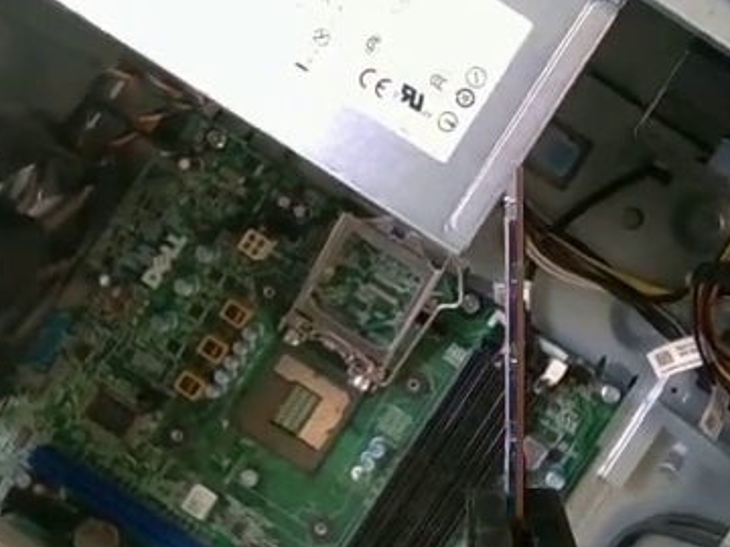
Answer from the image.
depth from camera for point 67,317 Answer: approx. 36.9 cm
Quick one: depth of point 554,195? Answer: approx. 34.9 cm
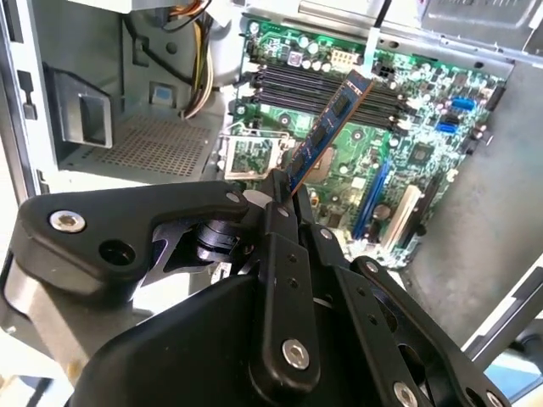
depth from camera for point 386,126 Answer: approx. 32.5 cm
Quick one: depth of the ram seen at 330,127? Answer: approx. 14.1 cm
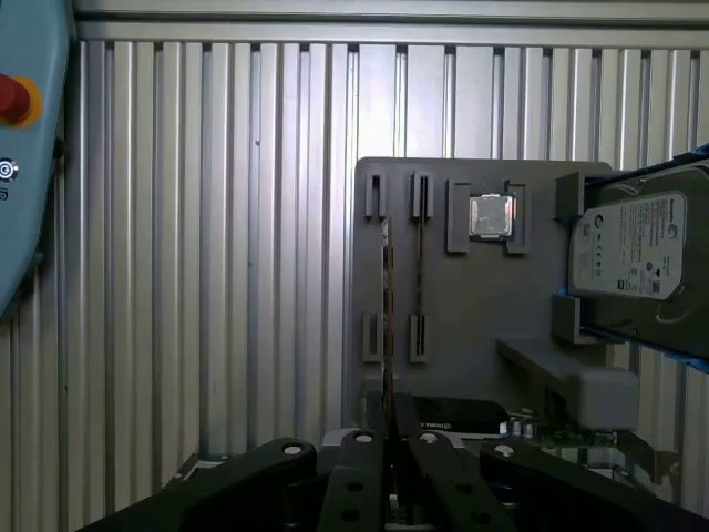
depth from camera for the processor chip seen at 490,216 Answer: approx. 33.7 cm
Quick one: depth of the ribbed metal table seen at 223,278? Answer: approx. 35.5 cm
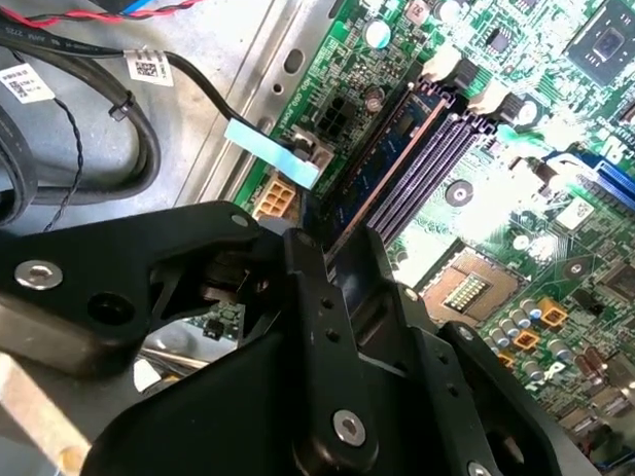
depth from camera for the white latches seen at 443,66 Answer: approx. 13.1 cm
Quick one: depth of point 255,115? Answer: approx. 16.3 cm
